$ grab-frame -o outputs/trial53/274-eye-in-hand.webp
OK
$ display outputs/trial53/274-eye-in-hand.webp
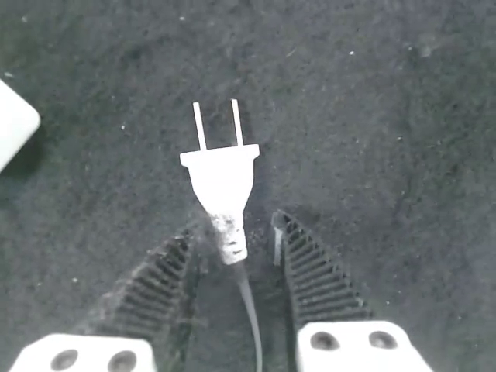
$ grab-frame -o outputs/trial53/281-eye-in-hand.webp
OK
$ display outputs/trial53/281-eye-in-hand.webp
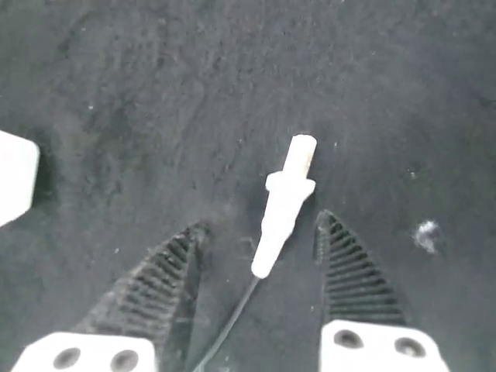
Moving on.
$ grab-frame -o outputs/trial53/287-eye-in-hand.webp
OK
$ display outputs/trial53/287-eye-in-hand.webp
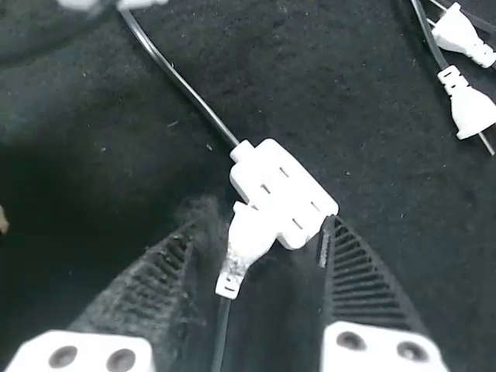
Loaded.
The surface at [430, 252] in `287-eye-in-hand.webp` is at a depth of 7.1 in.
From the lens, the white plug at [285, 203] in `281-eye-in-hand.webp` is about 5.2 in away.
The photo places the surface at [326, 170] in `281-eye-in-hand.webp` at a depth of 5.3 in.
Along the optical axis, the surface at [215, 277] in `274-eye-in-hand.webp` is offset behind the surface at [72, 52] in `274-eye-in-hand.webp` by 1.0 in.
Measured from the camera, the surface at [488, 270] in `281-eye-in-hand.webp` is 5.8 in away.
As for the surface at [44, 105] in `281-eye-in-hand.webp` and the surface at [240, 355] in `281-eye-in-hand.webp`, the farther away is the surface at [240, 355] in `281-eye-in-hand.webp`.
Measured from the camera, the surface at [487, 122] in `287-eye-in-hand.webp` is 7.2 in away.
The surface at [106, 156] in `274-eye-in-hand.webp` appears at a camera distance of 4.5 in.
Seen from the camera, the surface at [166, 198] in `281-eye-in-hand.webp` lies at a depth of 5.5 in.
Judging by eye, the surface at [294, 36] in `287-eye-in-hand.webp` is 7.7 in from the camera.
